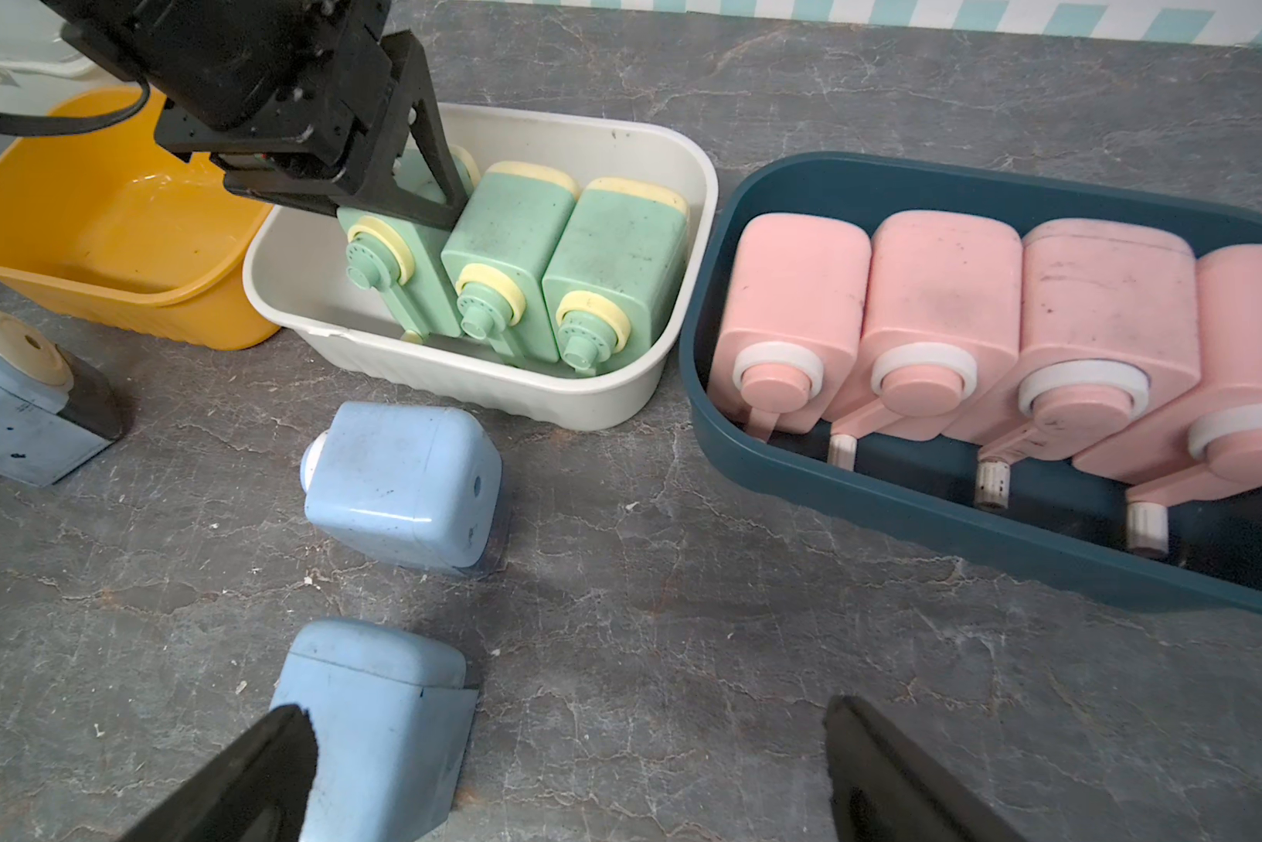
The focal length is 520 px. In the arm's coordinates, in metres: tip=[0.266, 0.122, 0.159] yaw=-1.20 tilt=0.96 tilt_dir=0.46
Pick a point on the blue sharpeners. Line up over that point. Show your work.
Blue sharpeners: at (403, 484)
Going straight down, the gripper lands at: (609, 745)
Gap right in the picture ≈ -0.073 m
Gap up in the picture ≈ 0.084 m
Picture right, in the arm's axes = (cos(yaw), sin(yaw)) = (cos(-1.20), sin(-1.20)) = (0.362, -0.932)
Picture up, in the arm's axes = (-sin(yaw), cos(yaw)) = (0.932, 0.362)
Move = gap right × picture right + gap up × picture up = -0.073 × (0.362, -0.932) + 0.084 × (0.932, 0.362) = (0.052, 0.098) m
Target = tip + move = (0.266, 0.122) + (0.052, 0.098) = (0.318, 0.220) m
Length of the move = √(0.052² + 0.098²) = 0.111 m
Already lined up (within 0.02 m)? 0.111 ≥ 0.02, so no
